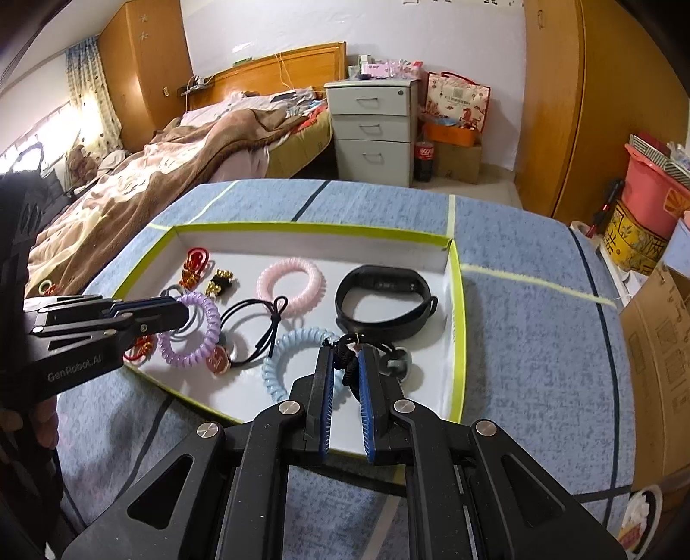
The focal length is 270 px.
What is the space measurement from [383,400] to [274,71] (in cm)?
195.0

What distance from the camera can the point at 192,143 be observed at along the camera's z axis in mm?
1030

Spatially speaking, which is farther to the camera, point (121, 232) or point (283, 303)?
point (121, 232)

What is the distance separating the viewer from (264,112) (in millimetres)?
1066

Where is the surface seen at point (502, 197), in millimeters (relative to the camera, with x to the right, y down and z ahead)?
(878, -506, 1212)

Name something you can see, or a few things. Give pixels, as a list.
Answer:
- black cord charm bracelet (343, 347)

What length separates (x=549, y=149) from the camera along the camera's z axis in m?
0.684

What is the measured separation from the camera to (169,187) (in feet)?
1.948

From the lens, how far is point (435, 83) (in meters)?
1.020

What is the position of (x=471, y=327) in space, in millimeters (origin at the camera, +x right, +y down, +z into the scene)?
(87, 26, 164)

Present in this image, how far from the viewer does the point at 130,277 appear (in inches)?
7.72

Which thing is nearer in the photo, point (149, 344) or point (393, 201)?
point (149, 344)

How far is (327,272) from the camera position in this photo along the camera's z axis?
8.25 inches

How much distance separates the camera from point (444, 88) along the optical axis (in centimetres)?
102.1

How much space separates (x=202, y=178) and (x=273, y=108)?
0.841 m

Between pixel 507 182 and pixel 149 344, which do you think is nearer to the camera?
pixel 149 344

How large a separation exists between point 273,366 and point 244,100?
1.826 metres

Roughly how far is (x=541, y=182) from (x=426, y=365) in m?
1.122
